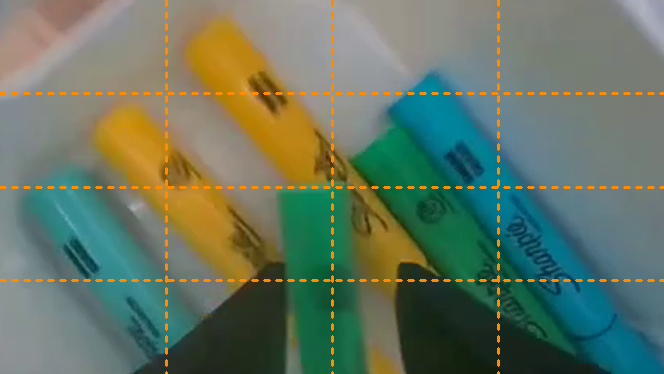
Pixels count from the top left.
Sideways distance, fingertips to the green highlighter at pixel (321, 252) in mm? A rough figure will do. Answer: Roughly 4 millimetres to the left.
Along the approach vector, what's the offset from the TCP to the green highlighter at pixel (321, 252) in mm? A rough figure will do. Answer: 16 millimetres from the fingertips.
